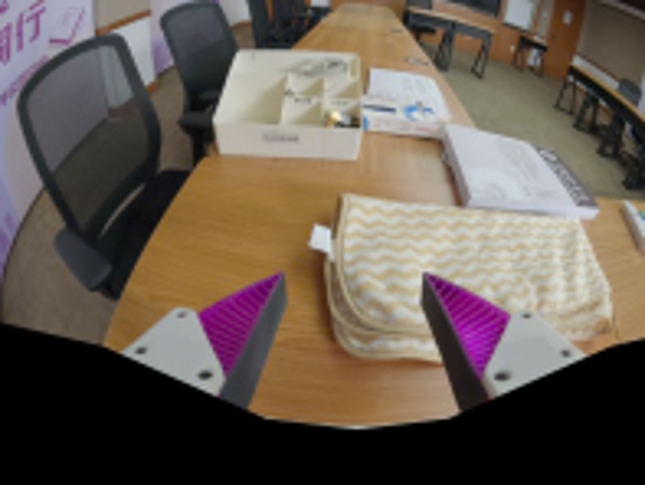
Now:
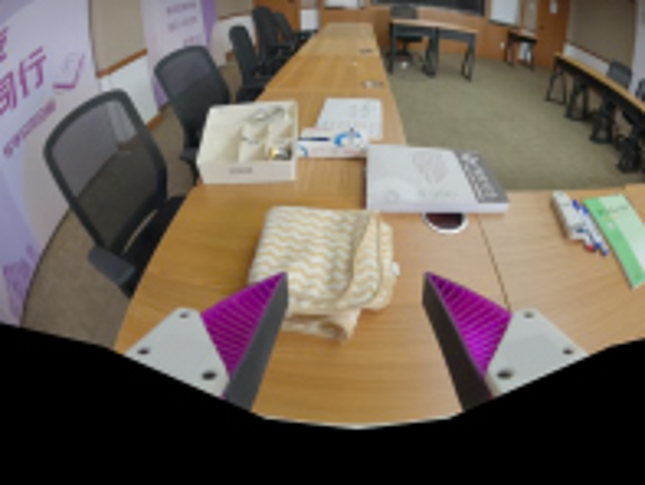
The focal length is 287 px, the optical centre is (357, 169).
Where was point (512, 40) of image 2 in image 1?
[523, 45]
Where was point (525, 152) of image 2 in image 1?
hidden
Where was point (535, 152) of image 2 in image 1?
hidden
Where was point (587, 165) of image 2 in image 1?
[595, 178]
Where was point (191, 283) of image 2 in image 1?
hidden
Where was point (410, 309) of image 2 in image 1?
hidden
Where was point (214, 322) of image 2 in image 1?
on the gripper
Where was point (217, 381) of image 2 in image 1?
on the gripper
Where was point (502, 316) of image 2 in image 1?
on the gripper
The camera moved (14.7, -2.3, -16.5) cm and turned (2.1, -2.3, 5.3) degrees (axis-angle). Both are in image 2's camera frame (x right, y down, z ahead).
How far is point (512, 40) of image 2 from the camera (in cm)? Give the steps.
Same point in image 1: (523, 45)
Lens distortion: too large to triangulate
Depth by eye ~ 491.5 cm
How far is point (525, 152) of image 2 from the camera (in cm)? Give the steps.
Same point in image 1: hidden, so can't triangulate
Depth by eye ~ 222.3 cm
